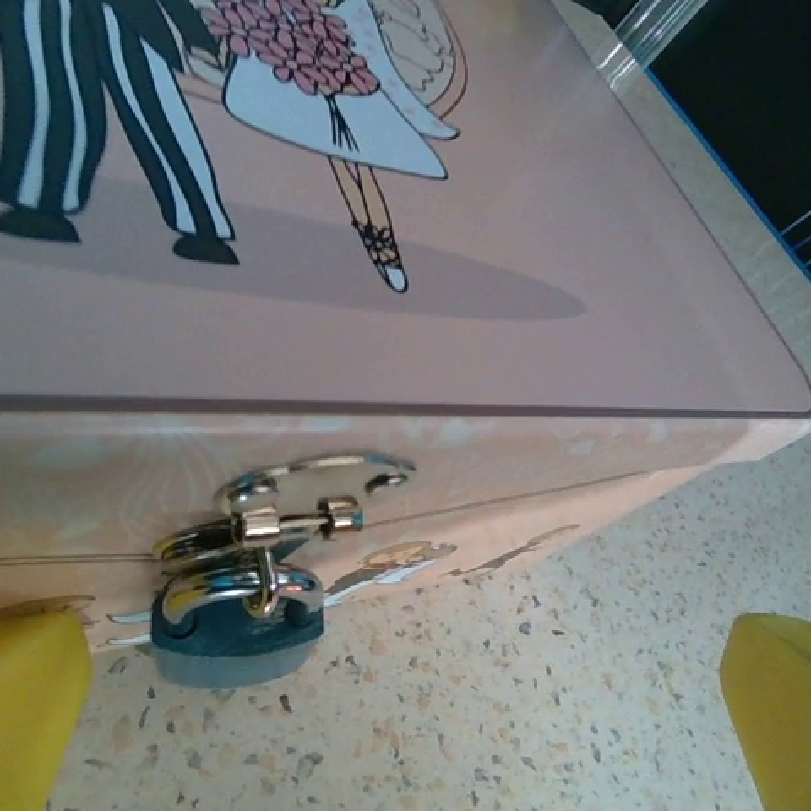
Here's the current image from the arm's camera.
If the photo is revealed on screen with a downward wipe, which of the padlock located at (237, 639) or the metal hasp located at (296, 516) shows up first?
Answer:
the metal hasp
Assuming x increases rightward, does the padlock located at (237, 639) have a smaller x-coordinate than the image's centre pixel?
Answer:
yes
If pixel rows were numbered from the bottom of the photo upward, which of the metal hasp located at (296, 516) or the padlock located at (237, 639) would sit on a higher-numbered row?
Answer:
the metal hasp
